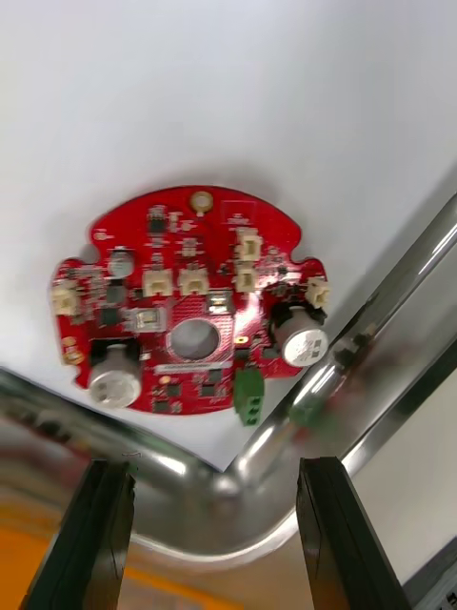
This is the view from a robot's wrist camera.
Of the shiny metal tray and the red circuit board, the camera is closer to the red circuit board.
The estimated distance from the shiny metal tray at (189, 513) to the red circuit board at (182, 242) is 10.7 centimeters.
